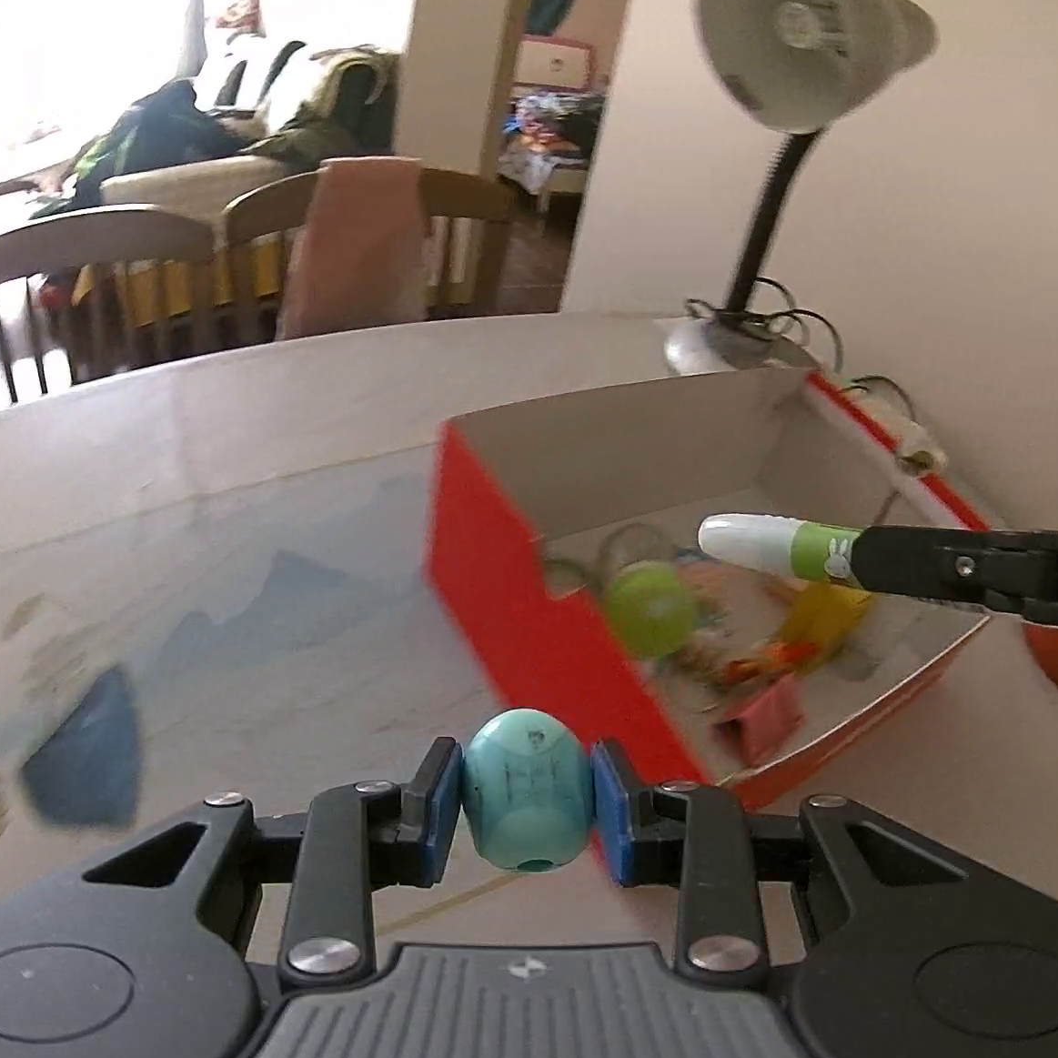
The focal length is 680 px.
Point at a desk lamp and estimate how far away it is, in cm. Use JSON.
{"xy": [797, 86], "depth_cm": 33.8}
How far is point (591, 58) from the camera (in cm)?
396.4
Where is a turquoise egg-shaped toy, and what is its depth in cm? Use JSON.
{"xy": [529, 801], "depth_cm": 12.1}
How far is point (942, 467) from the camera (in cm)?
56.9
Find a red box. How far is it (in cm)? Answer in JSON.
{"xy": [533, 623], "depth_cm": 28.3}
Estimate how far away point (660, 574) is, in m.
0.319
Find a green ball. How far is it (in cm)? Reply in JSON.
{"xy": [651, 605], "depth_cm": 31.4}
